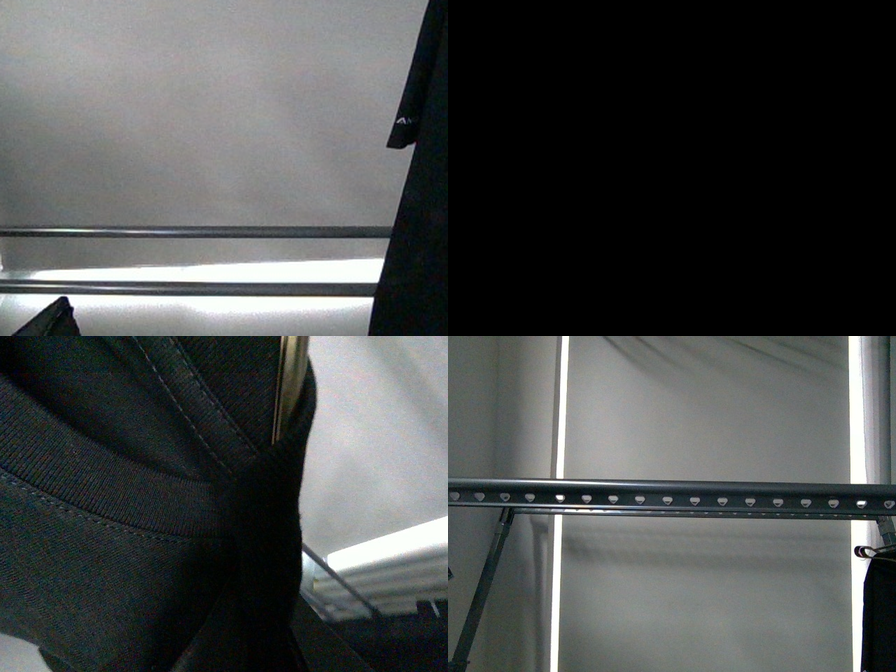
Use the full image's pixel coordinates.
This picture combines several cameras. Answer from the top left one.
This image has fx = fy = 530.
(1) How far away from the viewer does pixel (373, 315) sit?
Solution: Around 797 millimetres.
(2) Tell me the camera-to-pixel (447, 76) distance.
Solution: Around 660 millimetres.
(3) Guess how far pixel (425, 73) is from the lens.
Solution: Around 703 millimetres.
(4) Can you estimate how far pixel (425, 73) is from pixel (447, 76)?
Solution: Around 46 millimetres.
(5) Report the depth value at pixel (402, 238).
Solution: Around 746 millimetres.
